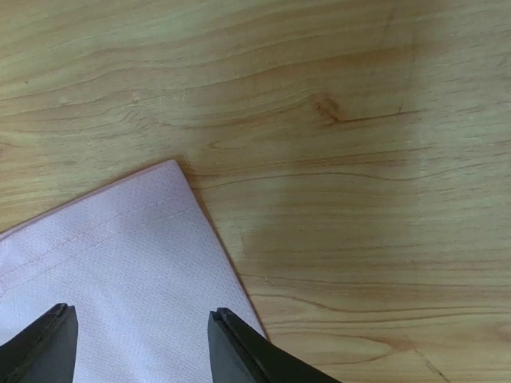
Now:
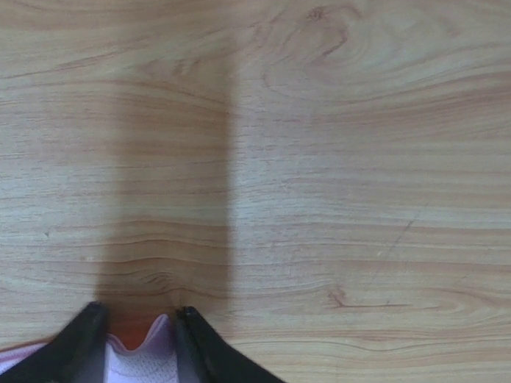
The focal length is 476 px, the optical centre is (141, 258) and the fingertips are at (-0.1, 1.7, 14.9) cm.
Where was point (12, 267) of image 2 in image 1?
[10, 122]
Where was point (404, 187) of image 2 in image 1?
out of view
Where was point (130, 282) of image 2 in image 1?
[107, 122]
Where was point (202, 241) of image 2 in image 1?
[162, 62]
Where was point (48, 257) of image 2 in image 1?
[33, 107]
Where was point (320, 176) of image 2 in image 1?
out of view
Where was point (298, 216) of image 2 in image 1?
[254, 9]
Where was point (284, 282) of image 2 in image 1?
[260, 99]
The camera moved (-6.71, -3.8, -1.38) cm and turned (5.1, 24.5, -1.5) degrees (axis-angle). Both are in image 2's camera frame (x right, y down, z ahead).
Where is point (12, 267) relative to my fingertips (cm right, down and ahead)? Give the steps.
In image 1: (10, 122)
Lens distortion: small
With the camera's turn undone = (10, 122) rotated by (-5.1, -24.5, 1.5) degrees = (-245, 132)
Shift in x = -245 - 12 = -257 px
Pixels from centre = -245 - 141 = -386 px
Depth = (focal length · move right - pixels from centre · move ahead) / shift = (476 · (-6.71) - (-386) · (-1.38)) / (-257) = (-3193.96 - 532.68) / (-257) = -3726.64 / (-257) = 14.5 cm
Right of the camera = (x - centre x) · depth / focal length = (12 - 141) · 14.5 / 476 = -3.9 cm
Down from the camera = (y - centre y) · depth / focal length = (267 - 258) · 14.5 / 476 = 0.3 cm
Offset = (right, down, depth) - fingertips = (-3.9, 0.3, 14.5) - (-0.1, 1.7, 14.9) = (-3.8, -1.4, -0.4) cm
Is that point where the fingertips would close? maybe
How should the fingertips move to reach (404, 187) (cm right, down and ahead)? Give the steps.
In image 1: out of view, so can't triangulate
Depth by eye ≈ 13.1 cm
Right of the camera = (x - centre x) · depth / focal length = (404 - 141) · 13.1 / 476 = 7.2 cm
Down from the camera = (y - centre y) · depth / focal length = (187 - 258) · 13.1 / 476 = -2.0 cm
Offset = (right, down, depth) - fingertips = (7.2, -2.0, 13.1) - (-0.1, 1.7, 14.9) = (7.3, -3.7, -1.8) cm
Is that point where the fingertips would close? no
